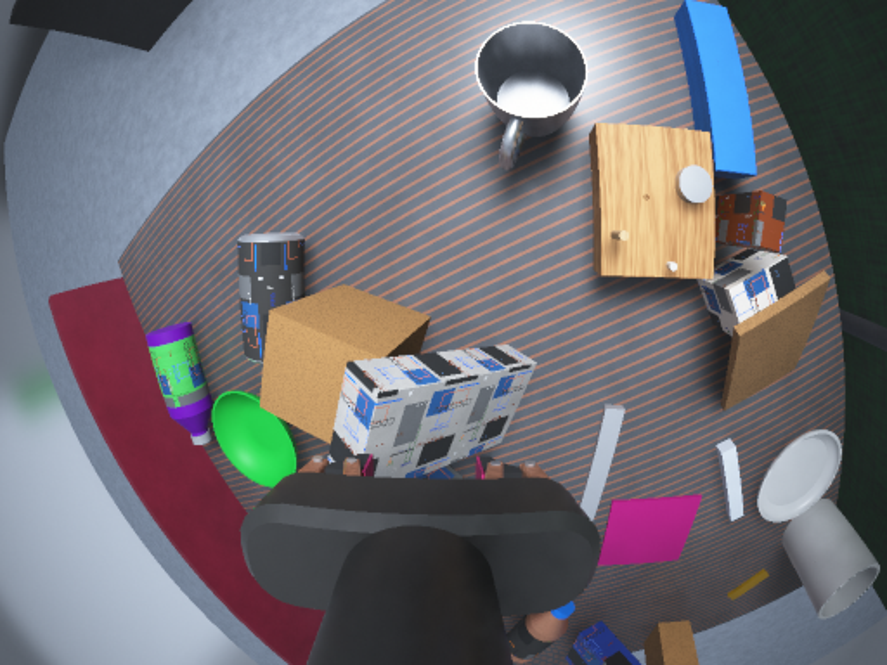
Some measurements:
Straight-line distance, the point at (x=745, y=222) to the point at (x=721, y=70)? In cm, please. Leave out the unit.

13.5

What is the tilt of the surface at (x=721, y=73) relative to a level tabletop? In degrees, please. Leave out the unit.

0

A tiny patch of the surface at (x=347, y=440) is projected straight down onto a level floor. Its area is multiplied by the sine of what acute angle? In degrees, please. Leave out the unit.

58

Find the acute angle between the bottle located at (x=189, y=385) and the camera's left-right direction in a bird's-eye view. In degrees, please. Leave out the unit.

83

